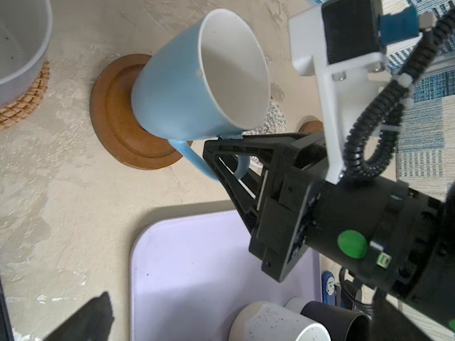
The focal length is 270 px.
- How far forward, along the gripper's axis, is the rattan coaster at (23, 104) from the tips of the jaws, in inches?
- Projected onto the approach axis, the distance from the fingertips to the rattan coaster at (23, 104) comes to 5.9 inches.
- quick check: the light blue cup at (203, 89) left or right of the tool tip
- The light blue cup at (203, 89) lies to the gripper's left.
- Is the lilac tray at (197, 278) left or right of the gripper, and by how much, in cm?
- The side offset from the fingertips to the lilac tray at (197, 278) works out to 4.5 centimeters to the left.
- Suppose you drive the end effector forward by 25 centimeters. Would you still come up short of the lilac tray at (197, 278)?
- No.
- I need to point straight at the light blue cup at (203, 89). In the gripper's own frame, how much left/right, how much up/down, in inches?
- To line the gripper up with the light blue cup at (203, 89) in its own frame, it should move 0.8 inches to the left and 1.9 inches up.
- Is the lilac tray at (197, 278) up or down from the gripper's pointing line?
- For pointing at the lilac tray at (197, 278), the required vertical shift in the end effector's frame is down.
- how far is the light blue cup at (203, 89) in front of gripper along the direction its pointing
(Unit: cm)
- The remaining forward travel before the fingers are even with the light blue cup at (203, 89) is 11.1 centimeters.
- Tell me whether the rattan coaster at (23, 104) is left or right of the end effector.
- The rattan coaster at (23, 104) is positioned to the gripper's left.
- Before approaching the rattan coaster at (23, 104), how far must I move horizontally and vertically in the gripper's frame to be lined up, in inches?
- The alignment correction needed for the rattan coaster at (23, 104) in gripper coordinates is 6.6 inches to the left and 1.2 inches up.
